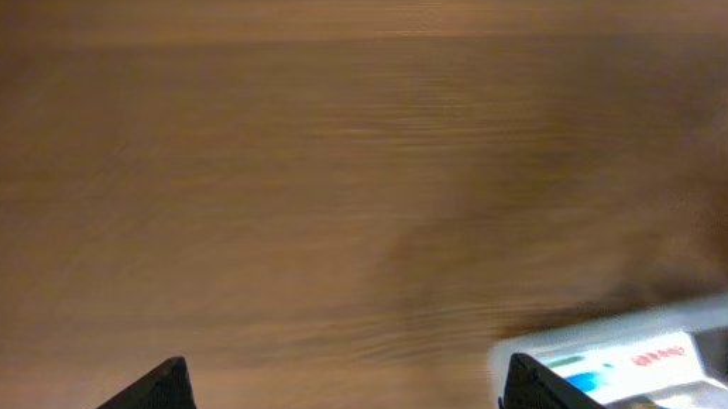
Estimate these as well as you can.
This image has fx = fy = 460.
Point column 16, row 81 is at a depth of 38.9 cm.
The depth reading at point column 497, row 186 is 39.9 cm.
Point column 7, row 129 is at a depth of 38.3 cm.
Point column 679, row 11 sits 43.2 cm from the camera.
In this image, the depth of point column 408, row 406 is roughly 36.8 cm.
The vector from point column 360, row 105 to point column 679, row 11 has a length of 31.0 cm.
